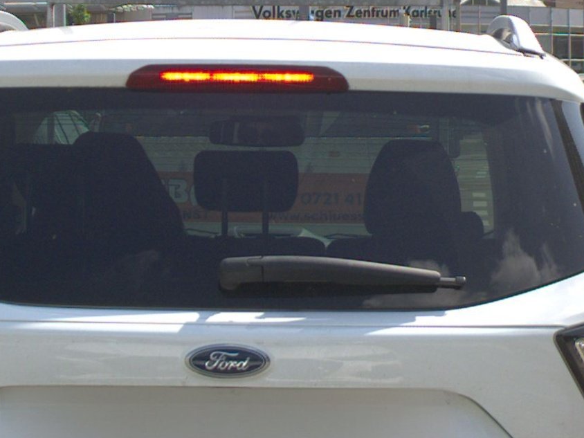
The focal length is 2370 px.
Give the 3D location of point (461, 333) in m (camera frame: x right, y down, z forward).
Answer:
(0.26, 0.17, 3.59)

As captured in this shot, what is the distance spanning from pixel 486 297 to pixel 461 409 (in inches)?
6.9

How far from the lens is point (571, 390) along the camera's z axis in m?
3.63

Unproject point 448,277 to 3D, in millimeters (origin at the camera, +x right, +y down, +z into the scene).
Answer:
(234, 88, 3553)

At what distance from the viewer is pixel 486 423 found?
141 inches

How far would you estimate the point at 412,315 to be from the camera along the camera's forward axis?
358cm

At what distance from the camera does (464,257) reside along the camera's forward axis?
351 cm

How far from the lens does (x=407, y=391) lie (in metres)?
3.54

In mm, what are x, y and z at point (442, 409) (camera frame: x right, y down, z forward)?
(228, 286, 3605)

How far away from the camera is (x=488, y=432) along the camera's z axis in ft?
11.8

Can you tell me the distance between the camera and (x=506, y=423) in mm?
3586

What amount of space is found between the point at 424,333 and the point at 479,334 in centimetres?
9

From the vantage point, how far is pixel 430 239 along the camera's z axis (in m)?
3.57

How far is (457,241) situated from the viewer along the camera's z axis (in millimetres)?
3673
